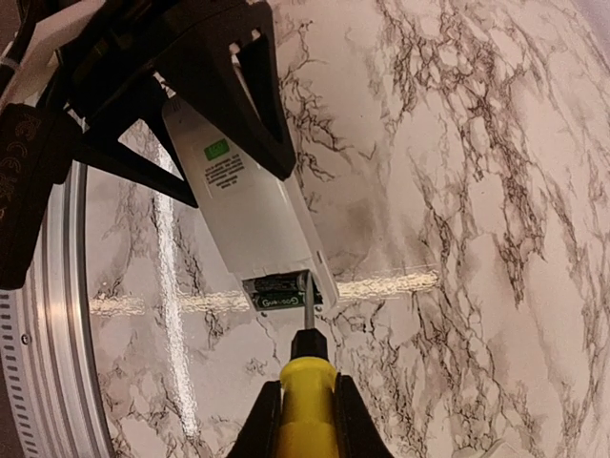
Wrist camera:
Checking: how far is the spot at pixel (541, 100) from my camera right now?
Answer:
0.284 m
What's the camera depth reading for the spot at pixel (396, 356)?
Answer:
0.242 m
Answer this for the image: the spot at pixel (242, 262) closer to the camera than the spot at pixel (253, 113)? Return a boolean.
Answer:
False
Depth to the spot at pixel (369, 256), please.
Answer:
0.254 m
If I'm looking through this camera, how far away is the spot at pixel (518, 81)?
Answer:
0.287 m
Give me the depth of the spot at pixel (393, 395).
Answer:
0.237 m
